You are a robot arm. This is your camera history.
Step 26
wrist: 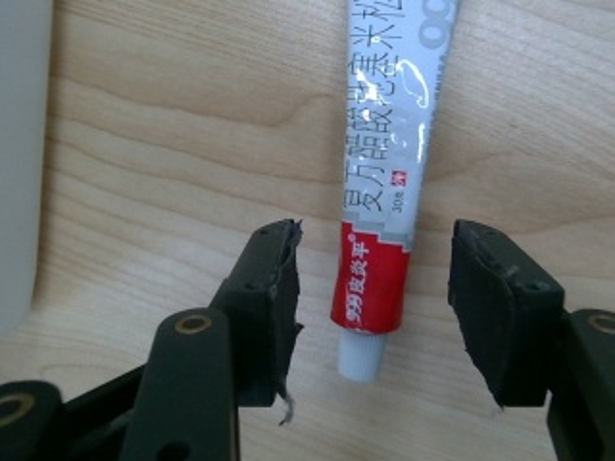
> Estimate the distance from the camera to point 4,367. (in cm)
approx. 17.0 centimetres
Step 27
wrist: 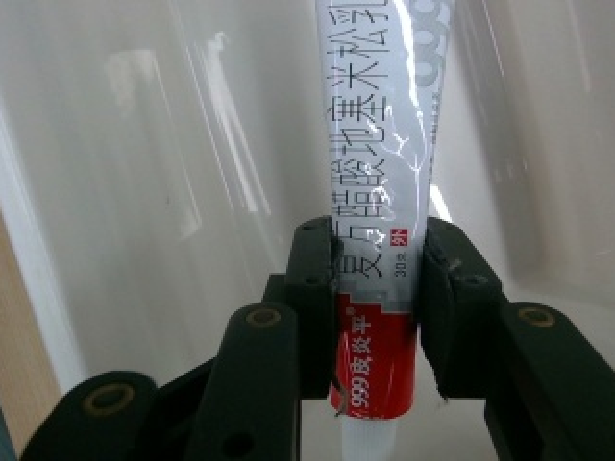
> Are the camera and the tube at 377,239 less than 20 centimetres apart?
yes
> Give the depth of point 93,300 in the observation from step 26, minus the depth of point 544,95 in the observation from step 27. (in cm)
-4.6 centimetres
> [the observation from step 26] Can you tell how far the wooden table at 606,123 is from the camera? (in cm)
approx. 10.4 centimetres
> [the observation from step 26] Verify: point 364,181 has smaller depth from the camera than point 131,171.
yes
